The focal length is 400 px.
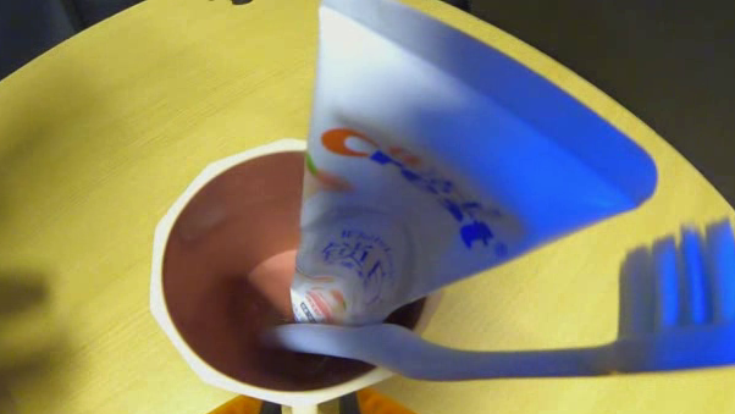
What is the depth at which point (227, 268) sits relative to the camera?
141 millimetres

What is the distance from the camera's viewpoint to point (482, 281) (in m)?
0.232

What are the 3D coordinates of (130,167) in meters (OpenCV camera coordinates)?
(-0.186, -0.037, 0.269)

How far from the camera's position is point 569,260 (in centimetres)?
24.2

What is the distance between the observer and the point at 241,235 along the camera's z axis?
140 millimetres

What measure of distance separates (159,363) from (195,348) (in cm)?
13.4

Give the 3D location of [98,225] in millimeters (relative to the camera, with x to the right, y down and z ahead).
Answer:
(-195, 14, 239)

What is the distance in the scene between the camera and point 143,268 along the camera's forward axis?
0.735 feet

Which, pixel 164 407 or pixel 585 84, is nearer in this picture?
pixel 164 407

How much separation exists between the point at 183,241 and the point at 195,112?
0.240 meters

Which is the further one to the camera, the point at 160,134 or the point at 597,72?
the point at 597,72

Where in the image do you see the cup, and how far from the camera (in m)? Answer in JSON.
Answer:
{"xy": [206, 254], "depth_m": 0.123}

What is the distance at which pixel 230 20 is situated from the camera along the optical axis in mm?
401

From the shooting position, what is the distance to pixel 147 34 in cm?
38.7

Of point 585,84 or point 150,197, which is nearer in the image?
point 150,197

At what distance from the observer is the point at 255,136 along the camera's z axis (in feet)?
0.957

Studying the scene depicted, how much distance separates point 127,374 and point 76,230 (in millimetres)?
133

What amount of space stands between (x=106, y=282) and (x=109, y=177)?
103 mm
